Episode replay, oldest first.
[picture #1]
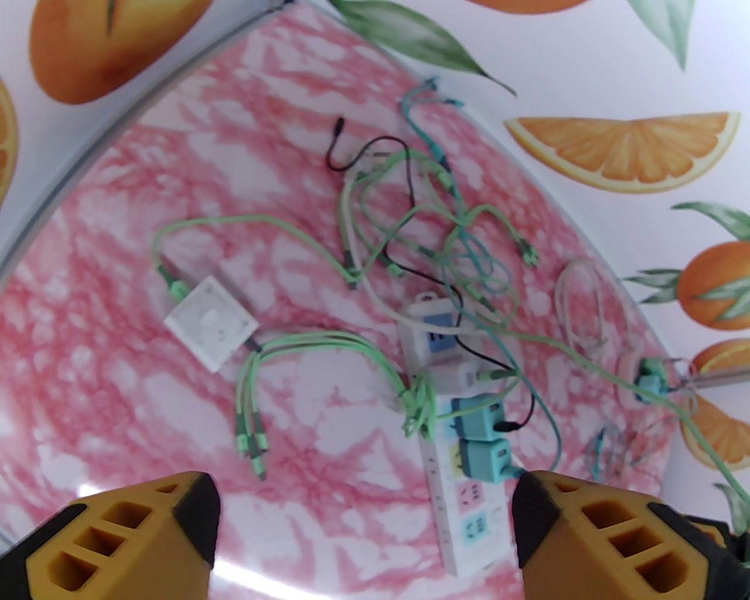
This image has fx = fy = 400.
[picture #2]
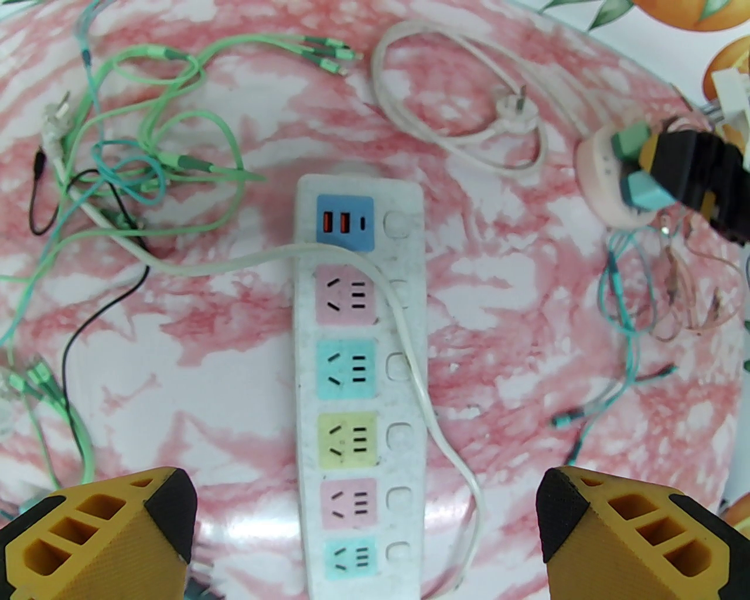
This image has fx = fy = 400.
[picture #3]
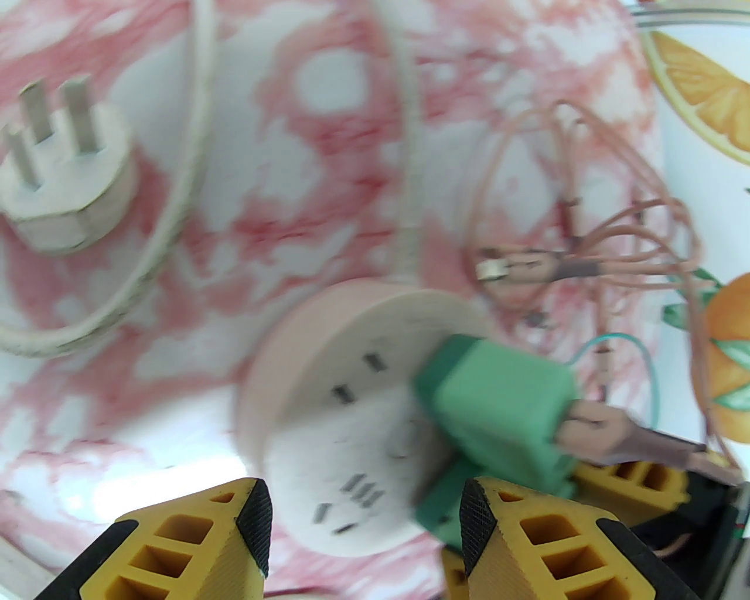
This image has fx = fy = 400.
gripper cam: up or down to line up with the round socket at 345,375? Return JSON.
{"result": "up"}

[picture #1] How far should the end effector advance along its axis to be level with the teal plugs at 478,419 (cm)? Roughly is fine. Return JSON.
{"result_cm": 18}

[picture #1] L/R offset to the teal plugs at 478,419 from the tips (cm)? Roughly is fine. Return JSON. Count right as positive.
{"right_cm": 11}

